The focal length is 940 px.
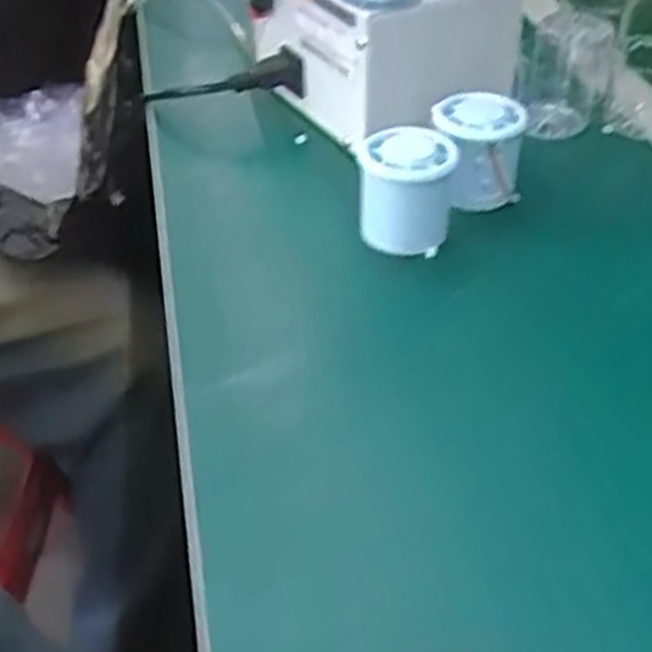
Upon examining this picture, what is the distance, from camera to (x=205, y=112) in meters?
0.679

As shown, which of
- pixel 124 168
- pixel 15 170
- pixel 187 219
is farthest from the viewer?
pixel 15 170

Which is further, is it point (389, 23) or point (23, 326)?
point (23, 326)

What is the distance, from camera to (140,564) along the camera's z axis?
3.154 ft

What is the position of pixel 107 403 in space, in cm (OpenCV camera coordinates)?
(-20.7, 7.4, 90.2)

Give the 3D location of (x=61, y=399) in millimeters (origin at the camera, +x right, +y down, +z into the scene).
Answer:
(-251, 69, 901)

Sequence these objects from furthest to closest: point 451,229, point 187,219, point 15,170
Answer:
point 15,170 > point 187,219 > point 451,229

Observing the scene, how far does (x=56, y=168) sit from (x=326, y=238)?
1.711 ft

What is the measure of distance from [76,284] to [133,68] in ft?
0.698

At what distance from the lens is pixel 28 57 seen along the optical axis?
1139 millimetres

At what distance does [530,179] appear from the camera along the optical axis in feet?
2.065

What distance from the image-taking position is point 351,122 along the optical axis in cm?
64.5

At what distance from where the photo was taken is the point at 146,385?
88.2cm

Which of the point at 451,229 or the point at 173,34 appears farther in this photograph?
the point at 173,34

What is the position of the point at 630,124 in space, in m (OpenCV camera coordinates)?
(0.226, -0.149, 0.685)

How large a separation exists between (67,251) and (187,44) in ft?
0.754

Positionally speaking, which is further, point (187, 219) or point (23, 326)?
point (23, 326)

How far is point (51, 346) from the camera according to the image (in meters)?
0.901

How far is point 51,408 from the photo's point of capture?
0.902 m

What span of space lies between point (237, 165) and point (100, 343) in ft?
1.001

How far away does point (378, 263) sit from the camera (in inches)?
22.24

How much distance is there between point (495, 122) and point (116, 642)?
701mm

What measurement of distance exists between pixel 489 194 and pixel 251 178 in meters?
0.169
